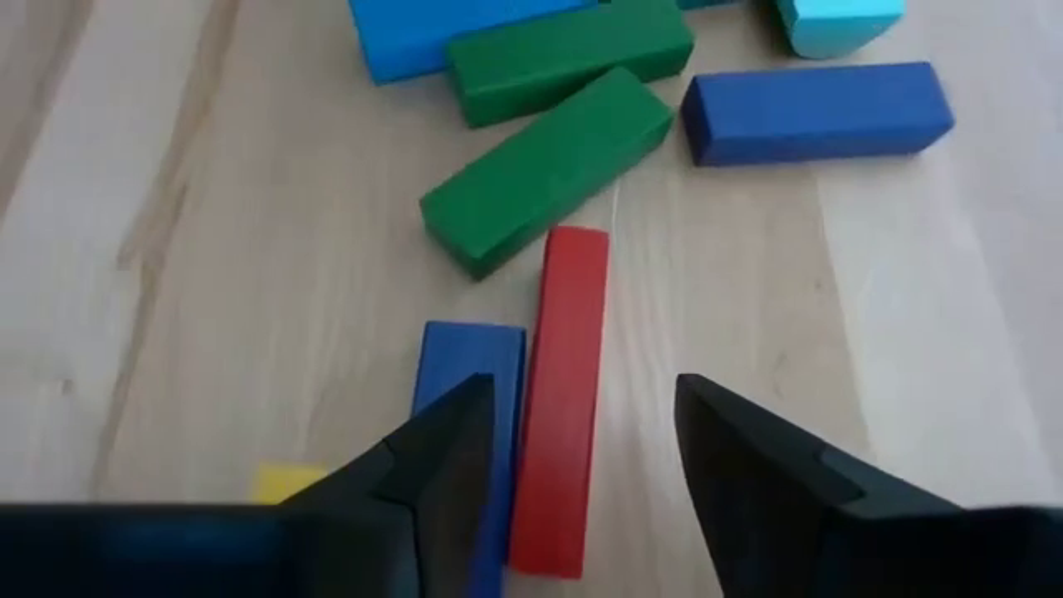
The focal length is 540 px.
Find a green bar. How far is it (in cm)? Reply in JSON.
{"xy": [529, 181], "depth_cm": 14.6}
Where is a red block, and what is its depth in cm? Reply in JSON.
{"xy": [548, 530], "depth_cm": 10.5}
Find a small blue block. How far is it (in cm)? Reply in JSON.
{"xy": [803, 115], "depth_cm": 15.6}
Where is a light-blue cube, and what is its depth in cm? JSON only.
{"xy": [832, 25], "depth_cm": 16.8}
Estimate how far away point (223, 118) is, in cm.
16.4
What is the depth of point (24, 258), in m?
0.145
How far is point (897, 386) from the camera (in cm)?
14.2
